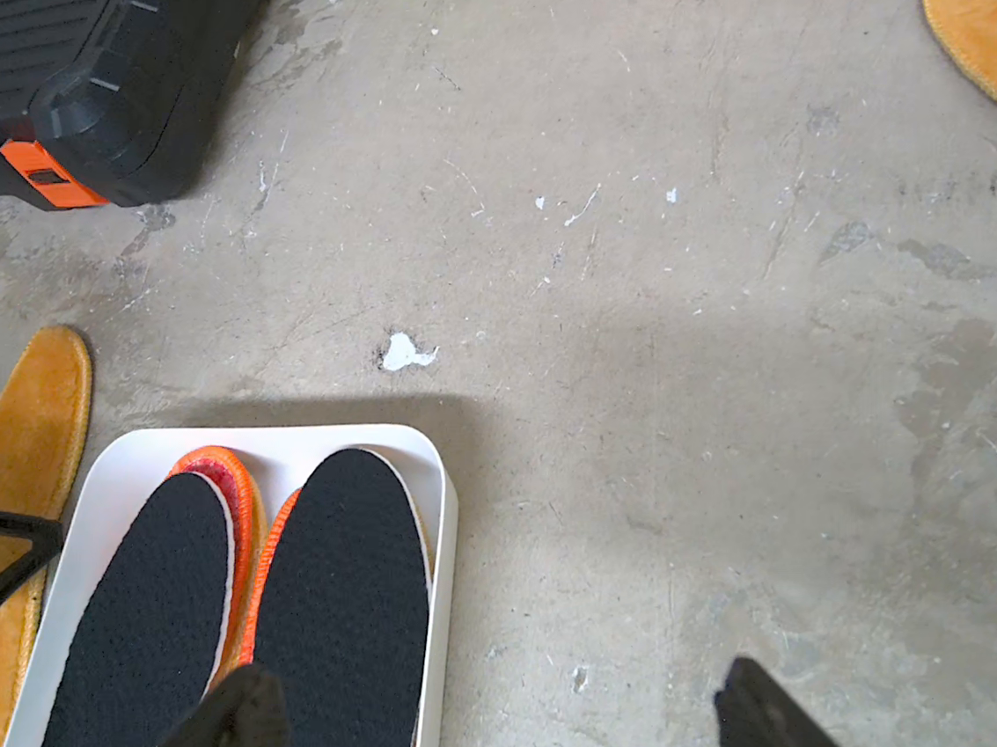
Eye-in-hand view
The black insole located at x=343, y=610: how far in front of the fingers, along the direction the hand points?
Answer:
~10.9 cm.
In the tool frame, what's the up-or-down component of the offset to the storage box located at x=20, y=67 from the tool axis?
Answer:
Up 7.5 cm.
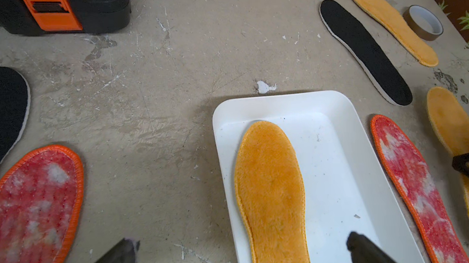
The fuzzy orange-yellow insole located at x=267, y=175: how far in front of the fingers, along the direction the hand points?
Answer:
~13.4 cm.
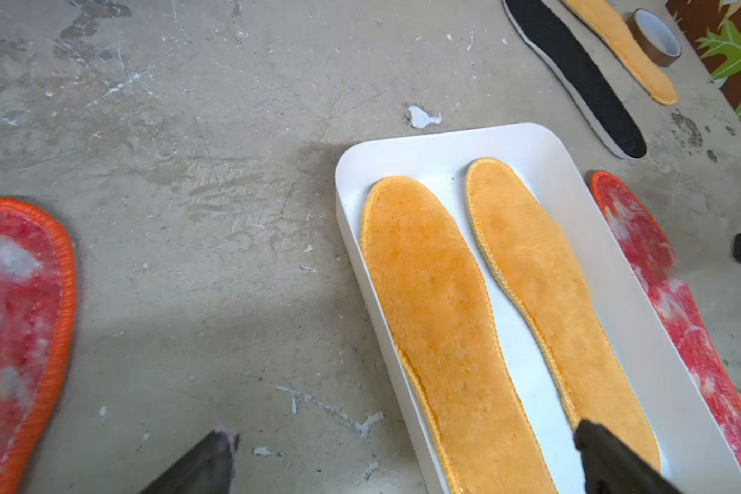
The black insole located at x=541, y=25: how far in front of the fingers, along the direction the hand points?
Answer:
~40.5 cm.
